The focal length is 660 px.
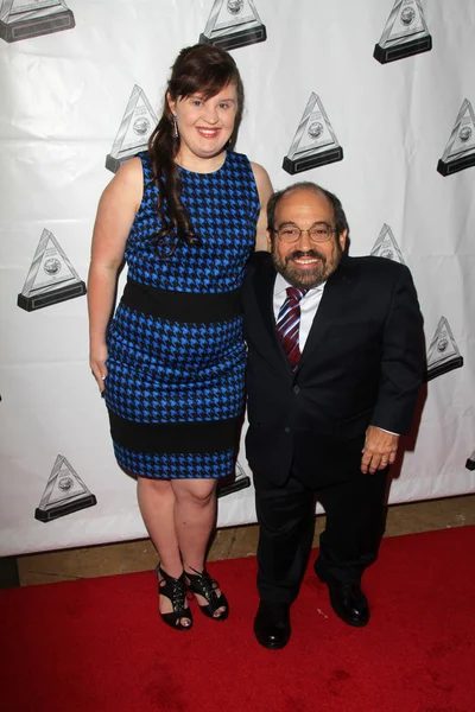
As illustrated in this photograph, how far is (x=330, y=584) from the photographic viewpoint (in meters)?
2.29

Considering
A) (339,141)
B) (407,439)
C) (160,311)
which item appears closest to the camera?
(160,311)

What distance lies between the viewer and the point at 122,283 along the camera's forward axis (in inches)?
91.7

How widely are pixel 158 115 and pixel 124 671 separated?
1.77m

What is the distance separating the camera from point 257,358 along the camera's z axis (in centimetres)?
195

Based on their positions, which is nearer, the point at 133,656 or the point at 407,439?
the point at 133,656

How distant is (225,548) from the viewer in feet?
8.84

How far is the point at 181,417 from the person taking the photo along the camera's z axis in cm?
197

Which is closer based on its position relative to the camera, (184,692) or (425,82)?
(184,692)

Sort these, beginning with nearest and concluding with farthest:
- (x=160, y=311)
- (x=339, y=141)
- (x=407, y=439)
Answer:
(x=160, y=311) < (x=339, y=141) < (x=407, y=439)

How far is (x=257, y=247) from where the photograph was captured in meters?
2.11

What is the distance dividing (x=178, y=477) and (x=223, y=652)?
0.58 meters

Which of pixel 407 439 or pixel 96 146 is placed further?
pixel 407 439

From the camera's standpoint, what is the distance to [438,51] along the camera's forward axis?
2.30m

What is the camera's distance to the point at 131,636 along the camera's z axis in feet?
7.07

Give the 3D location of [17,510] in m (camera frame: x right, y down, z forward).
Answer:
(-0.85, 0.60, 2.53)

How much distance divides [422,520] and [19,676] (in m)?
1.71

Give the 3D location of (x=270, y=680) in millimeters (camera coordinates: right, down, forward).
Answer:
(98, 972, 1969)

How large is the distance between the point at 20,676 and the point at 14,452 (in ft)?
2.55

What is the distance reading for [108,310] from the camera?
79.8 inches

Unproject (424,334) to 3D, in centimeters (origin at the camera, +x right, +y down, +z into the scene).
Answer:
(74, -9, 260)

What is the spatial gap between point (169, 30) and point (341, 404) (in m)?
1.31

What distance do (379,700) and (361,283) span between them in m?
1.19
